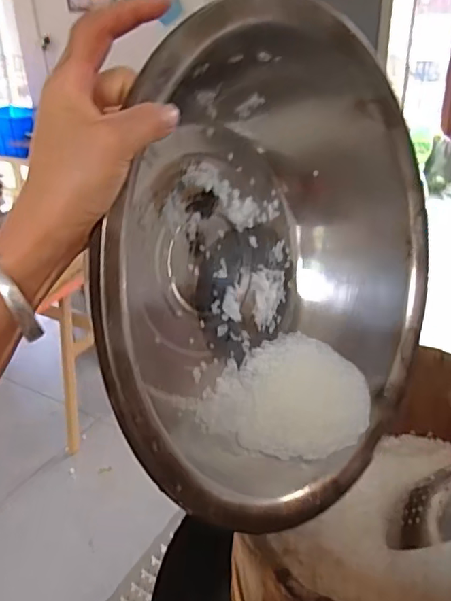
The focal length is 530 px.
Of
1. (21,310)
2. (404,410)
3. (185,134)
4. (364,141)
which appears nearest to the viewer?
(21,310)

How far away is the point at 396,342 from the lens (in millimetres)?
602

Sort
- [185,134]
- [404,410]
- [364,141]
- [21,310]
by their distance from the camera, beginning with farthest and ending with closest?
[404,410], [364,141], [185,134], [21,310]

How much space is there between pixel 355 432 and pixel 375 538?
0.528 feet

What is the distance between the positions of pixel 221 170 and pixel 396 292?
24.7 cm

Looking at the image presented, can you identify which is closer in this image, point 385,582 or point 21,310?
point 21,310

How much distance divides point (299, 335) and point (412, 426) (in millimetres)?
272

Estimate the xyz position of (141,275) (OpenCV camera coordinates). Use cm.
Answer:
(-7.7, -2.4, 49.7)

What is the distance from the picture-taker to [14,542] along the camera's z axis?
67.12 inches

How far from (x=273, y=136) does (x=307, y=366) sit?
0.856ft

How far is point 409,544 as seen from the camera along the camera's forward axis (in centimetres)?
56.4

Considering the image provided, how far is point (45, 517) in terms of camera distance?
1.77 m

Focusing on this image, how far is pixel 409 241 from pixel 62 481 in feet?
5.36

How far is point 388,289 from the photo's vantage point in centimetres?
61.6

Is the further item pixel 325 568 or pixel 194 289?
pixel 325 568

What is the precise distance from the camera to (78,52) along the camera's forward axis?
10.94 inches

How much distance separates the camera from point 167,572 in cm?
71.0

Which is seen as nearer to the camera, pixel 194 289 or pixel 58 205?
pixel 58 205

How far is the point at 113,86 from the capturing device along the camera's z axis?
0.31 meters

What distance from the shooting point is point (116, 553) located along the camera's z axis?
69.82 inches

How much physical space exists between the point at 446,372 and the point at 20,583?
4.931ft

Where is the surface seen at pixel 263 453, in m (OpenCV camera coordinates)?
(0.037, 0.147, 0.522)

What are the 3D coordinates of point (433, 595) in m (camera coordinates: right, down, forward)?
(0.220, 0.310, 0.573)
